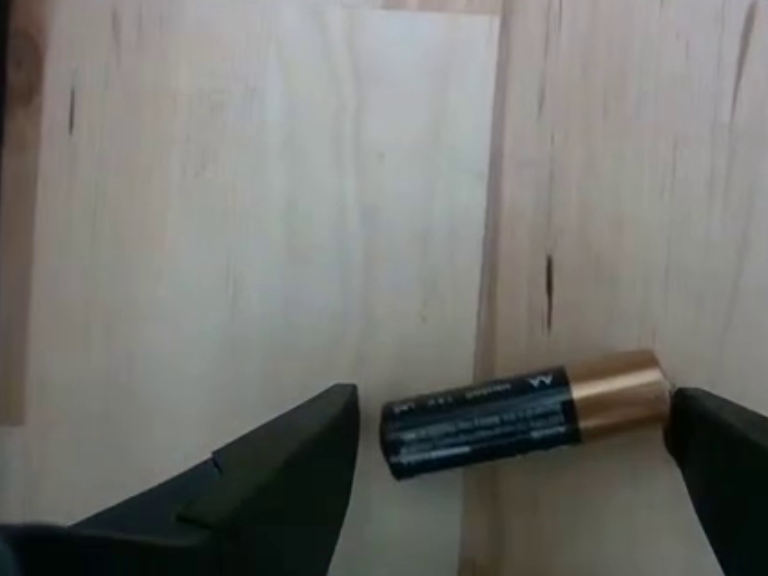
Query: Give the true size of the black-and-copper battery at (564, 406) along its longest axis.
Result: I'd say 1.9 in.
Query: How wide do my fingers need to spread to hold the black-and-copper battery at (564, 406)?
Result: 0.5 in wide.
